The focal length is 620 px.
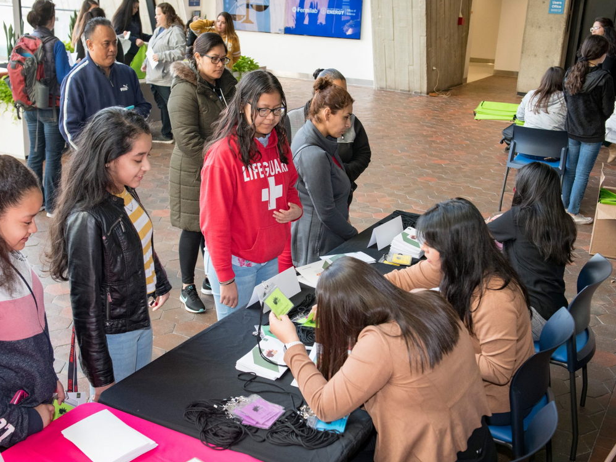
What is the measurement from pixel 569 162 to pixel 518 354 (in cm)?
434

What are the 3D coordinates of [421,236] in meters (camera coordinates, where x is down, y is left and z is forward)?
(0.02, -0.43, 2.37)

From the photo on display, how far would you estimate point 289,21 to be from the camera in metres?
13.6

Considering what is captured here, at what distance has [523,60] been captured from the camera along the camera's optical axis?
1274 cm

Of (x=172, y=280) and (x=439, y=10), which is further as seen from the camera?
(x=439, y=10)

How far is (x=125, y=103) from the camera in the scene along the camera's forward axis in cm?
432

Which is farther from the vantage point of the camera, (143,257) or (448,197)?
(448,197)

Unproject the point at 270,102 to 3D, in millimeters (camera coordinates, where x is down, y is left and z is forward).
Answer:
(-535, 156, 2573)

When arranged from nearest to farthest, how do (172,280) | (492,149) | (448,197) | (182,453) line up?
(182,453), (172,280), (448,197), (492,149)

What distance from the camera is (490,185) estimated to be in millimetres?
7097

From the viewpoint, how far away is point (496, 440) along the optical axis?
2476 millimetres

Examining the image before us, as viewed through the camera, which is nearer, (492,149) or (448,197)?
(448,197)

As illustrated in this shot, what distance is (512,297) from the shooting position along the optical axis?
88.9 inches

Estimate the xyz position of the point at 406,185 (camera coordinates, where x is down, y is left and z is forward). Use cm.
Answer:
(-50, -109, 687)

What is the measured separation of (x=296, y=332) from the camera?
2.30m

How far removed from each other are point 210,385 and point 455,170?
19.8 ft

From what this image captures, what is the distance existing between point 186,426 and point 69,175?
938 mm

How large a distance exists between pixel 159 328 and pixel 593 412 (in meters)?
2.49

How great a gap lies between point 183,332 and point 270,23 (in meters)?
11.3

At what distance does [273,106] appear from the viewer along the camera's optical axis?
2.58m

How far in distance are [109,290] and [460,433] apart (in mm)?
1231

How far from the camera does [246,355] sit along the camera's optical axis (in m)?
2.24

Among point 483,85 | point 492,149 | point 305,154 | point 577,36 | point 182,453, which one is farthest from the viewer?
point 483,85
